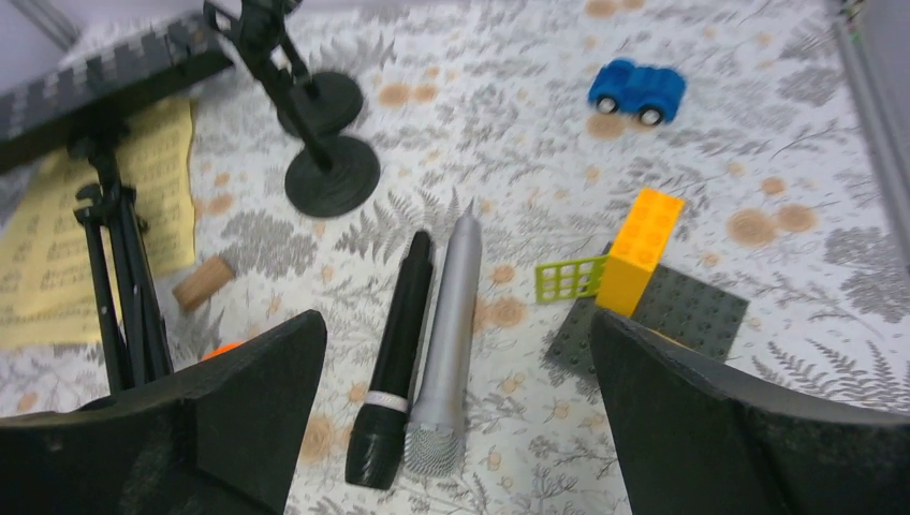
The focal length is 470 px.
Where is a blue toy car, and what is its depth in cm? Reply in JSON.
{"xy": [633, 90], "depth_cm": 48.7}
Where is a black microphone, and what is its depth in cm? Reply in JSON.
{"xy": [377, 433], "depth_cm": 36.0}
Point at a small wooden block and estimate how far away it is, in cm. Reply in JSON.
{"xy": [213, 274], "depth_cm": 48.8}
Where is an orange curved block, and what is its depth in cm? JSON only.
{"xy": [633, 258], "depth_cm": 32.0}
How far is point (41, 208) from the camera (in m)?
0.60
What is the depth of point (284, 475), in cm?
11.6
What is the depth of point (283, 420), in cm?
11.5
